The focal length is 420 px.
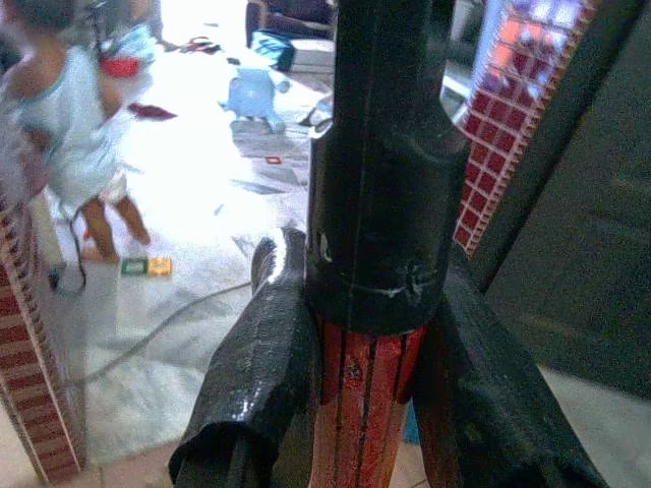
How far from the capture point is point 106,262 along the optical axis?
1149 millimetres

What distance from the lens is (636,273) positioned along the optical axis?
0.915 metres

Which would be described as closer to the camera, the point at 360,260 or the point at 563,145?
the point at 360,260

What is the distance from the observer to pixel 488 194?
2.819ft

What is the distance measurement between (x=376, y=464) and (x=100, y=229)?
1.202m

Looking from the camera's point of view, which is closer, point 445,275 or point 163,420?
point 445,275

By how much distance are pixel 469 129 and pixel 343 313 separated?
2.951 ft

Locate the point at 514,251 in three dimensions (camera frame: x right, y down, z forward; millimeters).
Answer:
(421, 20, 954)

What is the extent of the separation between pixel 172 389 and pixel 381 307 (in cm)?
94.3

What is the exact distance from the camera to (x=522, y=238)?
934 mm

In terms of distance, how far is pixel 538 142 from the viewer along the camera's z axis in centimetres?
79.3

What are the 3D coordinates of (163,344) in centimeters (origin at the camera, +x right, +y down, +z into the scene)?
(-39.2, 23.7, 97.0)

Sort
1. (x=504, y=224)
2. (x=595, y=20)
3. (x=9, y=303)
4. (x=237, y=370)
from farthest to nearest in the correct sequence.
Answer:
1. (x=504, y=224)
2. (x=595, y=20)
3. (x=9, y=303)
4. (x=237, y=370)

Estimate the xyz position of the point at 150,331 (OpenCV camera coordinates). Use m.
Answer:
(-0.431, 0.213, 0.989)

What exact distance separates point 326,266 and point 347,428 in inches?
1.44

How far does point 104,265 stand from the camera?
3.727 feet

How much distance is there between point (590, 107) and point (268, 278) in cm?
88.9

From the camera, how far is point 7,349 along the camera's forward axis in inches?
19.78

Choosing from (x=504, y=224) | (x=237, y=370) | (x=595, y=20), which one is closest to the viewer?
(x=237, y=370)

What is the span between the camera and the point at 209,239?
1311mm

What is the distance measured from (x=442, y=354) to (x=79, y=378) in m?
1.006

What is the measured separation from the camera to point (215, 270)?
120.3 cm
